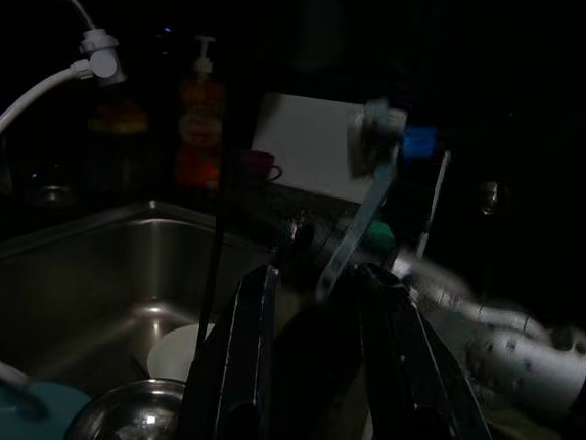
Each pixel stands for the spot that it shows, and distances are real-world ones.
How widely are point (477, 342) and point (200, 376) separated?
281mm

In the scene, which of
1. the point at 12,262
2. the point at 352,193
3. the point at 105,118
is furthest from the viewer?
the point at 352,193

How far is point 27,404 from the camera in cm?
49.5

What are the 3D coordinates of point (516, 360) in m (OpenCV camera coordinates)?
(0.156, 0.098, 0.286)

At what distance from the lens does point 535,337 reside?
29.2 cm

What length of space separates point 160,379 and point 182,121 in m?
0.441

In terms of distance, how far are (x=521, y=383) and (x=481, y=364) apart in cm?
2.7

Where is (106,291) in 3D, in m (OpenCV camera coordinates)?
(-0.293, 0.111, 0.632)

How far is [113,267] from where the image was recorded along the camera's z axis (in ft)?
2.085

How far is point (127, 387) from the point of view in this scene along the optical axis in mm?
474

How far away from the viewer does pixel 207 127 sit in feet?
2.450

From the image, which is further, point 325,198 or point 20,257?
point 325,198

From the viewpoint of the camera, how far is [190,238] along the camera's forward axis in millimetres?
691

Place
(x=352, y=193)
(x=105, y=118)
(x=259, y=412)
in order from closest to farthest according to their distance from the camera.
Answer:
(x=259, y=412), (x=105, y=118), (x=352, y=193)

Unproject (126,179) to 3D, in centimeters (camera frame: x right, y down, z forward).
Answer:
(-28.7, -7.0, 69.7)

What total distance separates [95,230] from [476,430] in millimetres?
631

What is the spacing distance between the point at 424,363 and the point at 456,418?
0.035 ft

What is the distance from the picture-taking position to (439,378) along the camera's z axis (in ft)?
0.232

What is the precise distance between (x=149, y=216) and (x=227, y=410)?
671mm

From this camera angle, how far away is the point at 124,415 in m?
0.461

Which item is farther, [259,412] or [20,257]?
[20,257]

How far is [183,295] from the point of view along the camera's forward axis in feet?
2.329

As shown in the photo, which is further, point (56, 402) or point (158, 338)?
point (158, 338)
